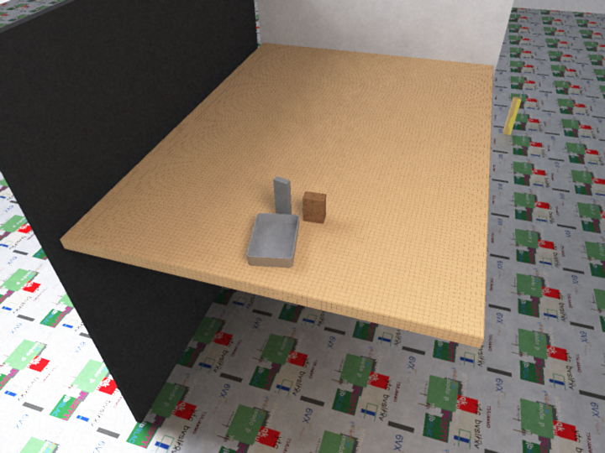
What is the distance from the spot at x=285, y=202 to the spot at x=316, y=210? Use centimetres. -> 6 centimetres
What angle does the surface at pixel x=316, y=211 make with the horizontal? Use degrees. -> 90 degrees
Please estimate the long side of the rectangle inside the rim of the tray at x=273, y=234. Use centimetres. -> 12 centimetres
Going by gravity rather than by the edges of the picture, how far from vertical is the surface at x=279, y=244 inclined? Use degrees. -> 90 degrees
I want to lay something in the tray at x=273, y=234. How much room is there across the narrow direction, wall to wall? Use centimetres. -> 8 centimetres
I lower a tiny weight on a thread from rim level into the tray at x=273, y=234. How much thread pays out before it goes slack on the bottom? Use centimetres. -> 2 centimetres
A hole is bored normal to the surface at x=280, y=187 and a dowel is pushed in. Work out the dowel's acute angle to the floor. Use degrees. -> 0 degrees
